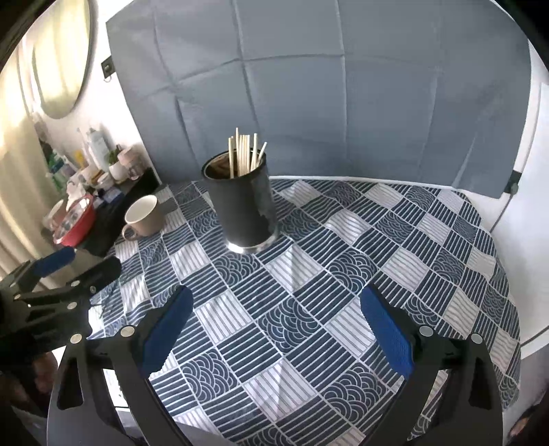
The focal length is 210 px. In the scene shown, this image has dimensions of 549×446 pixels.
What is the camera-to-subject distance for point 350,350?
9.93 inches

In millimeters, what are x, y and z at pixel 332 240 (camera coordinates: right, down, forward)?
(111, 23, 391)

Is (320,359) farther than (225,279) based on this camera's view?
No

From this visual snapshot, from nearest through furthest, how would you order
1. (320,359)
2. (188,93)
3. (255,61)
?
(320,359) → (255,61) → (188,93)

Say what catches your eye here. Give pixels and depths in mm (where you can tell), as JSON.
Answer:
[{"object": "beige mug", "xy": [144, 216]}, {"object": "dark cylindrical holder", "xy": [245, 205], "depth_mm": 327}]

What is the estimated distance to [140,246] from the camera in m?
0.451

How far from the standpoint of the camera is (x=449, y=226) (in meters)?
0.368

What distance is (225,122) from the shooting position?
455 millimetres

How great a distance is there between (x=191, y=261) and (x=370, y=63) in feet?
1.783

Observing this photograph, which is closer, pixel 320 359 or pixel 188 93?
pixel 320 359

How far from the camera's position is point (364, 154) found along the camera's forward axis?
1.482 ft

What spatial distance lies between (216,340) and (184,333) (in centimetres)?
6.1

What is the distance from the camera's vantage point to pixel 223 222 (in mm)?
371

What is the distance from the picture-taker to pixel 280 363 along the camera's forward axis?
255 mm

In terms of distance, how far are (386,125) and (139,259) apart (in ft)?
2.106

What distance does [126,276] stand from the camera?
1.274 feet

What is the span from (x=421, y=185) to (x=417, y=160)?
80 millimetres

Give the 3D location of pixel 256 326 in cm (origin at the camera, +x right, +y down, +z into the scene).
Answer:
(-2.6, 15.0, 30.0)
